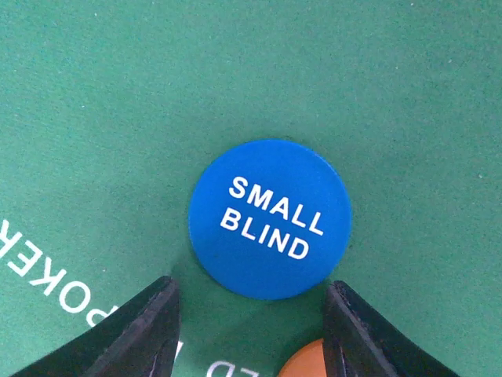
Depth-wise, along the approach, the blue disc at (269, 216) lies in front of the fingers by 0.3 inches.
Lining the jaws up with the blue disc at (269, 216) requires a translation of 0.2 inches right and 1.0 inches up.
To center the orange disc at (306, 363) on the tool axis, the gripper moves 0.6 inches right and 0.8 inches down.
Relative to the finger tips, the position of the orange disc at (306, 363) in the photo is lower.
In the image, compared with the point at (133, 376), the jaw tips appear higher.
